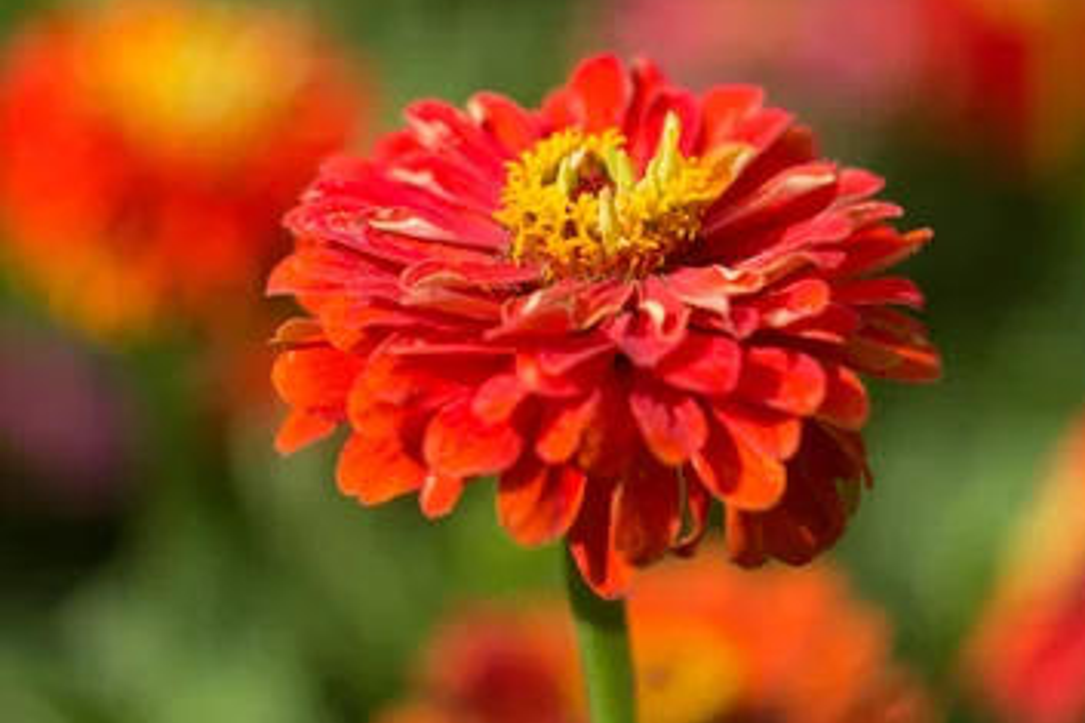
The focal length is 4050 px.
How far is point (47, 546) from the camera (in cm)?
79.7
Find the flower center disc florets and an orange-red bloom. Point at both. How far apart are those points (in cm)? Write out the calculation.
Flower center disc florets: at (607, 204), depth: about 41.6 cm
Orange-red bloom: at (603, 318), depth: about 40.1 cm
Difference in the image plane: about 1.1 cm
Depth difference = 41.6 - 40.1 = 1.5 cm
Distance = sqrt(difference in the image plane^2 + depth difference^2) = sqrt(1.1^2 + 1.5^2) = 1.9 cm
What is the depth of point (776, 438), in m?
0.39
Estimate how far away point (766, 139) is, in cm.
42.6
